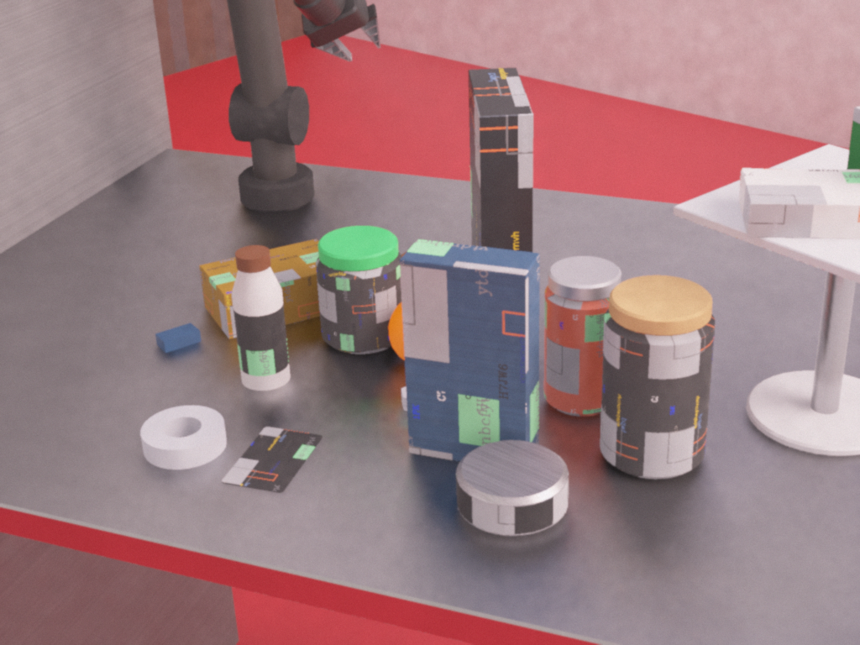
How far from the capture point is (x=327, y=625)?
2.178 m

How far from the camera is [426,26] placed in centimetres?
520.0

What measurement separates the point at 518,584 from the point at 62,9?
0.939 meters

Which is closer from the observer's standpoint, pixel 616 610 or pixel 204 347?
pixel 616 610

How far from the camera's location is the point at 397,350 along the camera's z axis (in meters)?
1.162

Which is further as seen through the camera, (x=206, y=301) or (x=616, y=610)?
(x=206, y=301)

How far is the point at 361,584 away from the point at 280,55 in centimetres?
74.5

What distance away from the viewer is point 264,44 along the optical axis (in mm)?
1431

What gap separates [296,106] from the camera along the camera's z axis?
148.7 centimetres

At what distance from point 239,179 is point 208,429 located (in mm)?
540

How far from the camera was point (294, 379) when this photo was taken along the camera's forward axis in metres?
1.168

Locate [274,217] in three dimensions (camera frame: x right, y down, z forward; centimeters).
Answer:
(-18.4, -12.3, 150.6)

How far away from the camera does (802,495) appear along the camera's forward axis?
0.982 m

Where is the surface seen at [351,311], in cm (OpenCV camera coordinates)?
(-7.2, -1.0, 117.9)

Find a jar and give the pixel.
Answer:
[576, 332]

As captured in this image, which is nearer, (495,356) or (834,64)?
(495,356)

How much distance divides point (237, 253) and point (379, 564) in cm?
32.8

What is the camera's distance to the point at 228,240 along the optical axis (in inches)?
57.17

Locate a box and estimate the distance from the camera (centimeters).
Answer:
(500,159), 117.5 centimeters
